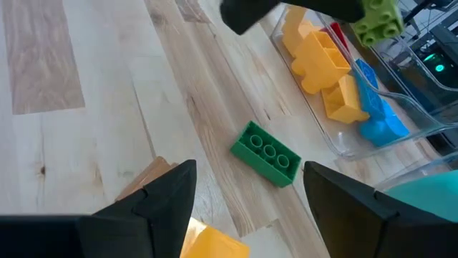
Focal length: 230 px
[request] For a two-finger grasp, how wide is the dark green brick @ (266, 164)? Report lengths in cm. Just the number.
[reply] 3.7
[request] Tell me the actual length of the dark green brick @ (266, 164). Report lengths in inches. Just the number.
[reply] 2.5
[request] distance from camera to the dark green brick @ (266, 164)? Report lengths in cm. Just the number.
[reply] 21.4
